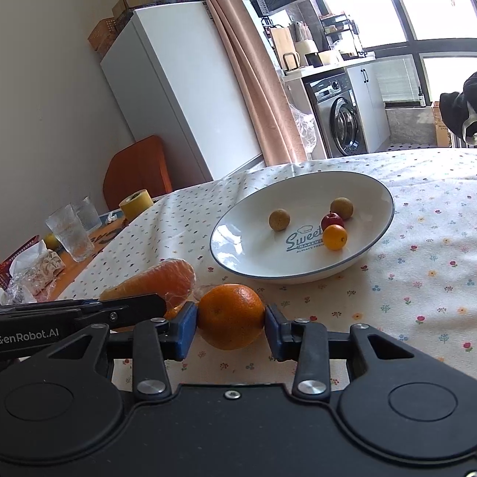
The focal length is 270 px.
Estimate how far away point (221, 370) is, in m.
0.204
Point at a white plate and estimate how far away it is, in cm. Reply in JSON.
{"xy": [245, 246], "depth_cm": 32.6}
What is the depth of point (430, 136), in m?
1.980
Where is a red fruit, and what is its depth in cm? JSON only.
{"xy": [331, 219], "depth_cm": 27.8}
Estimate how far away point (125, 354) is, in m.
0.083
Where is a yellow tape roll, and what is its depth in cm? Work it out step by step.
Pixel: (135, 204)
Edge pixels: (123, 213), (149, 195)
Apparent span = √((149 - 123)² + (213 - 195)²) = 32 px
Actual span ≈ 7.7 cm
Depth = focal length × actual span / apparent span = 270 × 7.7 / 32 = 65.0 cm
